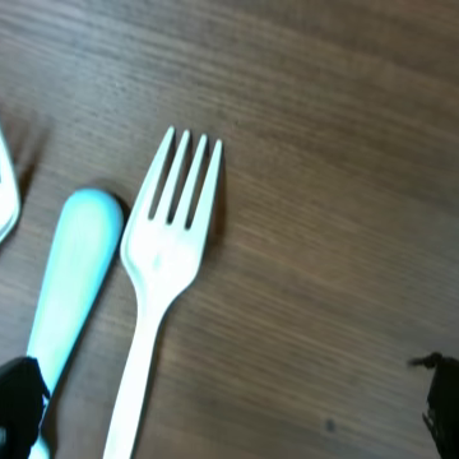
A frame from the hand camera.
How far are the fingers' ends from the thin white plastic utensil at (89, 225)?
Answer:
The thin white plastic utensil at (89, 225) sits 3.1 inches from the gripper's fingertips.
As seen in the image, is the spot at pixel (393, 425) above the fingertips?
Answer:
No.
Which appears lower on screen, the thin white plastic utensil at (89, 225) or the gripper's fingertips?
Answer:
The gripper's fingertips are lower in the camera image.
